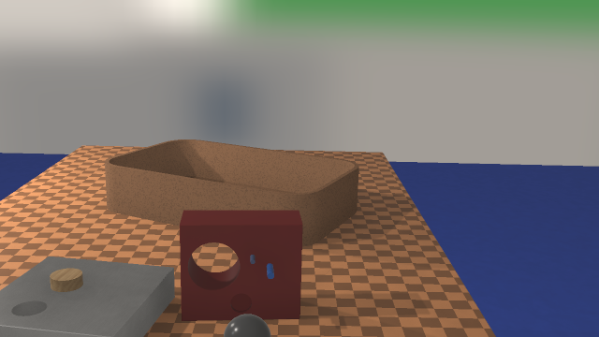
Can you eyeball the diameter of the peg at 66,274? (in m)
0.03
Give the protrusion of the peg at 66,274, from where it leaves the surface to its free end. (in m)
0.01
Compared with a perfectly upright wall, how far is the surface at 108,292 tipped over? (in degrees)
90
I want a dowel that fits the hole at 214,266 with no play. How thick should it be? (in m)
0.05
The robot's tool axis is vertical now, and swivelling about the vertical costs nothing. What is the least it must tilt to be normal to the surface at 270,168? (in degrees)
90
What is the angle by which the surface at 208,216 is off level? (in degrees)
0
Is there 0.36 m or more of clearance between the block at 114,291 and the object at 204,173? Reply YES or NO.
NO
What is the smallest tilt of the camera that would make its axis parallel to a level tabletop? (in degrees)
14
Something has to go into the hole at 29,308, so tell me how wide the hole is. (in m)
0.03
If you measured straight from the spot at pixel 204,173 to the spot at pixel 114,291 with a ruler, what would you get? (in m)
0.47
